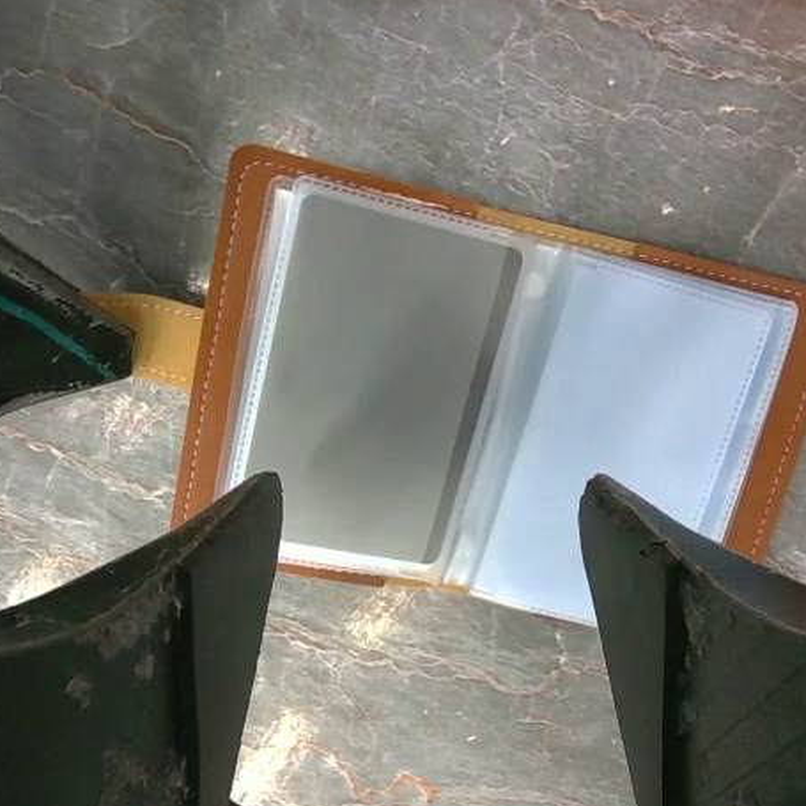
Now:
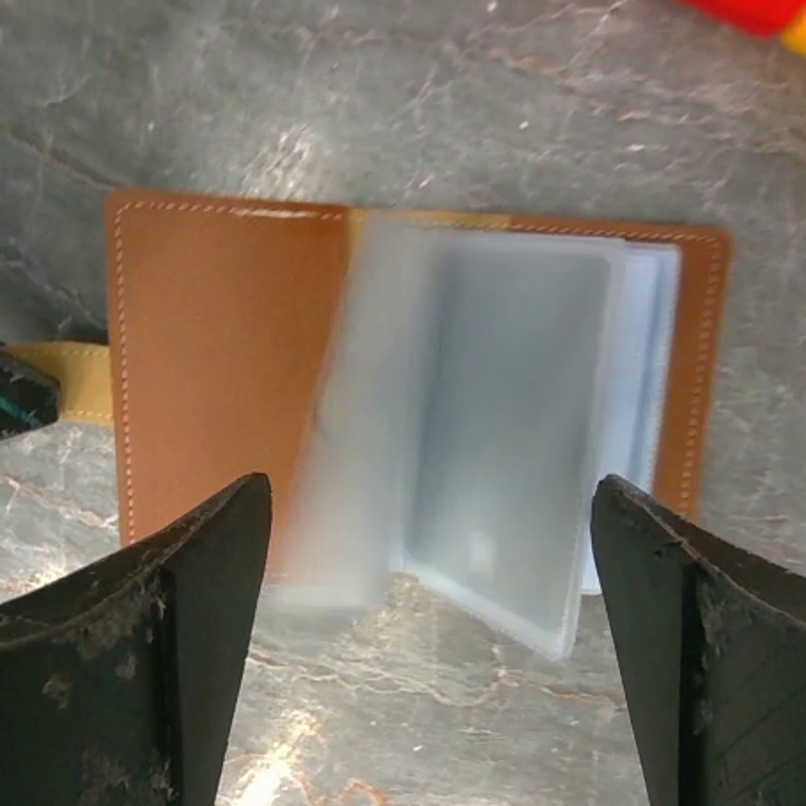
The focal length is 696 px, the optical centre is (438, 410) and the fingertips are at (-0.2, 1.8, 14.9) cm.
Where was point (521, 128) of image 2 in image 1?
[608, 85]
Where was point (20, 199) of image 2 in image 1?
[76, 148]
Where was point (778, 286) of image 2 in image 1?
out of view
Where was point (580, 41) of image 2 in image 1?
out of view
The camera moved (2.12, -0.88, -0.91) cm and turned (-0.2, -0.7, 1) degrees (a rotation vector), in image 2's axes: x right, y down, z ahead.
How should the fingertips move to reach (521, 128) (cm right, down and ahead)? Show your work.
In image 1: (608, 85)
Lens distortion: small
Without the rotation = (608, 85) rotated by (0.2, 0.7, -1) degrees = (612, 78)
Parallax in x = 612 - 521 = 91 px
Pixels from centre = 612 - 438 = 174 px
Depth = (focal length × move right - pixels from centre × move ahead) / parallax = (696 × 2.12 - 174 × (-0.91)) / 91 = (1475.52 - (-158.34)) / 91 = 1633.86 / 91 = 18.0 cm
Right of the camera = (x - centre x) × depth / focal length = (521 - 438) × 18.0 / 696 = 2.1 cm
Down from the camera = (y - centre y) × depth / focal length = (128 - 410) × 18.0 / 696 = -7.3 cm
From the fingertips = (right, down, depth) - fingertips = (2.1, -7.3, 18.0) - (-0.2, 1.8, 14.9) = (2.3, -9.1, 3.1) cm
If I closed now, would that point be between the fingertips? no
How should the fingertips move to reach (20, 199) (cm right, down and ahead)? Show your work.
In image 1: (76, 148)
Lens distortion: small
Without the rotation = (76, 148) rotated by (0.2, 0.7, -1) degrees = (82, 153)
Parallax in x = 82 - 20 = 62 px
Pixels from centre = 82 - 438 = -356 px
Depth = (focal length × move right - pixels from centre × move ahead) / parallax = (696 × 2.12 - (-356) × (-0.91)) / 62 = (1475.52 - 323.96) / 62 = 1151.56 / 62 = 18.6 cm
Right of the camera ≈ -11.3 cm
Down from the camera ≈ -5.7 cm
From the fingertips = (right, down, depth) - fingertips = (-11.3, -5.7, 18.6) - (-0.2, 1.8, 14.9) = (-11.1, -7.5, 3.7) cm
If I closed now, would that point be between the fingertips? no
